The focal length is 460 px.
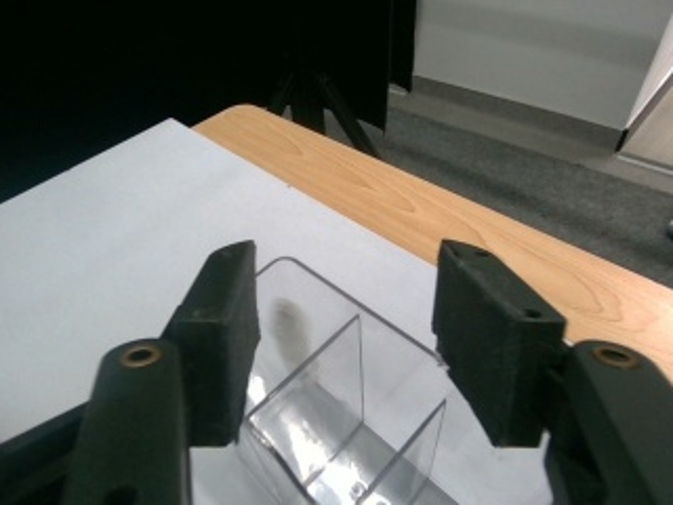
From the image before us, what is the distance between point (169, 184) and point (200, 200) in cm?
4.6

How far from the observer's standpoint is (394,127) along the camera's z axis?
1.725 m

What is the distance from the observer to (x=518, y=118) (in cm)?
161.9

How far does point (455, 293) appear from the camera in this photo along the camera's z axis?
9.5cm

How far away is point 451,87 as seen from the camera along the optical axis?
5.664 ft

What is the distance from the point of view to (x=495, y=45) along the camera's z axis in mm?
1525

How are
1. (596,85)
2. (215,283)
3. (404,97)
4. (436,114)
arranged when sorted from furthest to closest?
(404,97)
(436,114)
(596,85)
(215,283)

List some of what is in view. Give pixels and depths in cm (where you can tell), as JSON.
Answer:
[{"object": "clear box", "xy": [339, 405]}, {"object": "pale sheet", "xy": [51, 285], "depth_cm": 33.2}]

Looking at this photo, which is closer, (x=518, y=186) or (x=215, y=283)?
(x=215, y=283)

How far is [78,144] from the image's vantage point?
0.924 m

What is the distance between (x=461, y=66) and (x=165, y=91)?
1.076 meters

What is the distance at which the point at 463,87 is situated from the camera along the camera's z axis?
1.693 meters

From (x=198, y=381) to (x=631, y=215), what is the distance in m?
1.507

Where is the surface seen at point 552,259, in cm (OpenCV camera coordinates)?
(15.8, 0.5, 34.7)

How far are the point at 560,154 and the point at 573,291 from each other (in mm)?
1374

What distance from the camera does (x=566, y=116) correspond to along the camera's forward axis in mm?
1508

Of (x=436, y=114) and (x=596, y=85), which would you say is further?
(x=436, y=114)

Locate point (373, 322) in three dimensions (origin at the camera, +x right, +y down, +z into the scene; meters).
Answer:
(0.014, 0.027, 0.178)
